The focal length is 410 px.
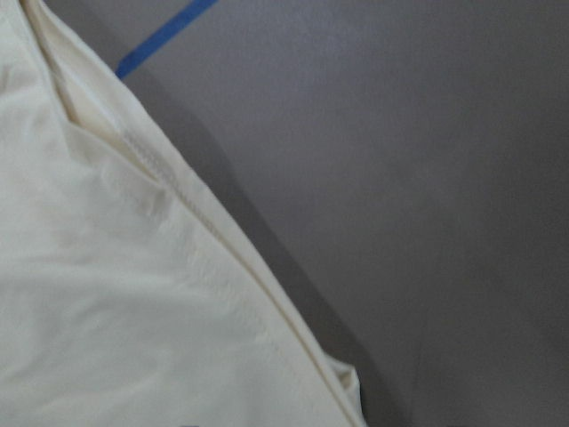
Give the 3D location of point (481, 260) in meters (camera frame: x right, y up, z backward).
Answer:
(0.089, -0.022, -0.187)

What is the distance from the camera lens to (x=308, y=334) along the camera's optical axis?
19.3cm

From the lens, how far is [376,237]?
7.75 inches

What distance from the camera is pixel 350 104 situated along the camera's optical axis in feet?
0.677

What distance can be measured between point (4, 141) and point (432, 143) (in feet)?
0.780

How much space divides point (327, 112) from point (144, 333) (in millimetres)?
147

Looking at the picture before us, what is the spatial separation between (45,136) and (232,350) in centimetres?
15.9

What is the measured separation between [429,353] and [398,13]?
16.5 centimetres

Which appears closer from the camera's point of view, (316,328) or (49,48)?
(316,328)

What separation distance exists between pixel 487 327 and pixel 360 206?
0.078 m

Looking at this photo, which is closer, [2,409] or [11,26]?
[2,409]

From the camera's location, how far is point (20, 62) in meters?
0.244

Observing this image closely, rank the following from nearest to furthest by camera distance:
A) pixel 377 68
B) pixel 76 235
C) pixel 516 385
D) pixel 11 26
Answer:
pixel 516 385
pixel 377 68
pixel 76 235
pixel 11 26

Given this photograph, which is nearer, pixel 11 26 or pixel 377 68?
pixel 377 68

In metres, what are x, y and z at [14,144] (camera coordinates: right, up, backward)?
(-0.156, 0.039, -0.237)

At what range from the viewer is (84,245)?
0.739 ft

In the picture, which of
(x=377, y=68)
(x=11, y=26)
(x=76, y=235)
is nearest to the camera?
(x=377, y=68)

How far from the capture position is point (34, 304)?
0.222 metres

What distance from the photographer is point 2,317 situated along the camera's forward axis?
8.77 inches

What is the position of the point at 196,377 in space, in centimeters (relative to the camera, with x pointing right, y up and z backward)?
(-4.3, -8.0, -20.0)

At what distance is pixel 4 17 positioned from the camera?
252mm

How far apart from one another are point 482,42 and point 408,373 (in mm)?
160

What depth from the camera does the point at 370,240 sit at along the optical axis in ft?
0.647
